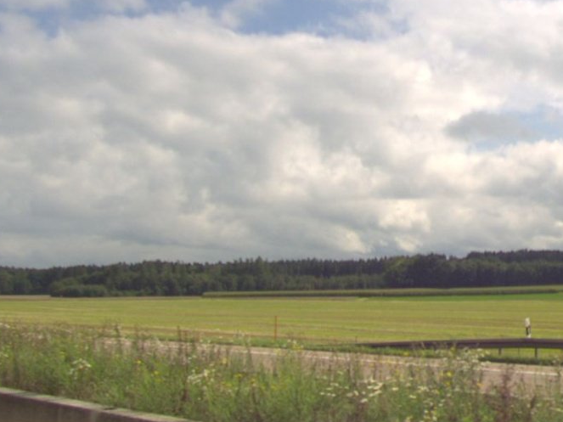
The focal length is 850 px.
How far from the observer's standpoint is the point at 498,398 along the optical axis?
13.4 meters

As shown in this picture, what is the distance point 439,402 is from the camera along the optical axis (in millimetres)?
12662

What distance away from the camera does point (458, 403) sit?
12620 millimetres

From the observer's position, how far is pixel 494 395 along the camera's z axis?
1409 cm

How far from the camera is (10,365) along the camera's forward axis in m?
8.04

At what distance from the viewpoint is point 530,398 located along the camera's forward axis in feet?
43.7
